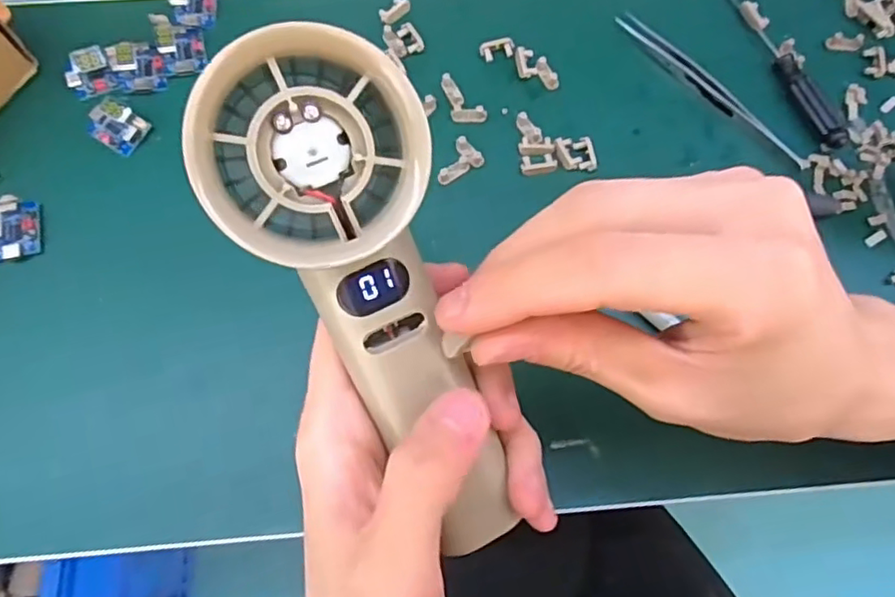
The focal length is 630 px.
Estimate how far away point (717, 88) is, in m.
0.342
